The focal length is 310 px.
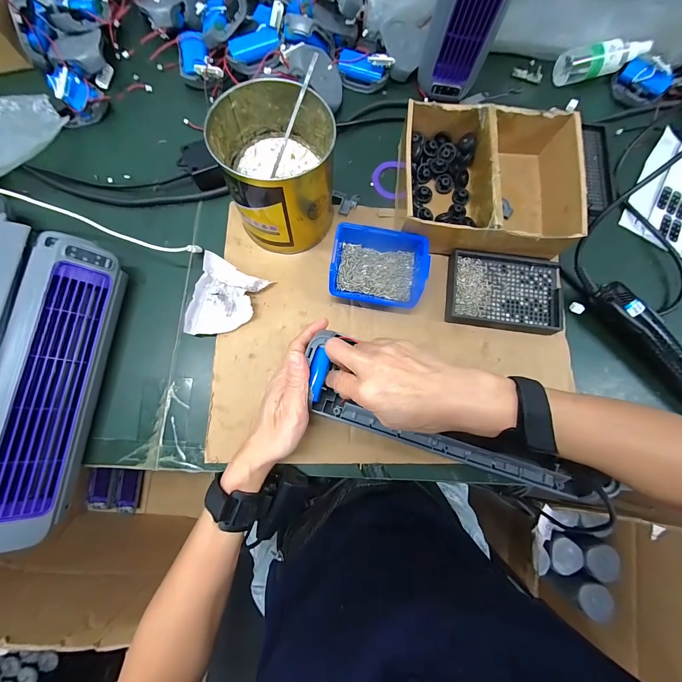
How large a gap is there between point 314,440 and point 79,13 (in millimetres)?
634

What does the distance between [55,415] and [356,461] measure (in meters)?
0.312

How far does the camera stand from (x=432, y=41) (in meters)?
0.398

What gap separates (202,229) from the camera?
39.9 cm

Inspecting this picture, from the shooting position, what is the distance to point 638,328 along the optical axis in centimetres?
36.6

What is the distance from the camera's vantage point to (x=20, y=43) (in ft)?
1.304

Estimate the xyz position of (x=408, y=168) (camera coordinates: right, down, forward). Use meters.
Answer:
(0.077, -0.196, 0.347)

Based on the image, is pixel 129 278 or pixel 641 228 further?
pixel 641 228

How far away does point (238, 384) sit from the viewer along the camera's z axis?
0.356 metres

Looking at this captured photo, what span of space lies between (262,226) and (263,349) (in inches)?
5.57

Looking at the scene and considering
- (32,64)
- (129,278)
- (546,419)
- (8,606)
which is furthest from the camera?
(8,606)

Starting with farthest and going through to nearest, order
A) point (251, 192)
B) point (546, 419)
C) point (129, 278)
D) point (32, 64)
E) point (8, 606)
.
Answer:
point (8, 606)
point (32, 64)
point (129, 278)
point (251, 192)
point (546, 419)

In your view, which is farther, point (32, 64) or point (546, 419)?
point (32, 64)

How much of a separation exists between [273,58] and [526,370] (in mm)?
525

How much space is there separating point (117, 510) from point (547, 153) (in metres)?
1.278

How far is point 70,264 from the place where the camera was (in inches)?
12.41

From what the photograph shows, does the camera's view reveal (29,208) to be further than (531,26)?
No

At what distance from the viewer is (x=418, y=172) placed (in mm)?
408

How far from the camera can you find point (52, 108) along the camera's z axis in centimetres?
39.2

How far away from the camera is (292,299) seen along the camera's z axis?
14.95 inches

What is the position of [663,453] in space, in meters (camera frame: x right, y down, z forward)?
(0.235, 0.082, 0.223)

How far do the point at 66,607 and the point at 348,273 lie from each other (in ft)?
2.499

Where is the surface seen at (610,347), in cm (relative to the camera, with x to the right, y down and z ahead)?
(34.6, 0.8, 39.2)
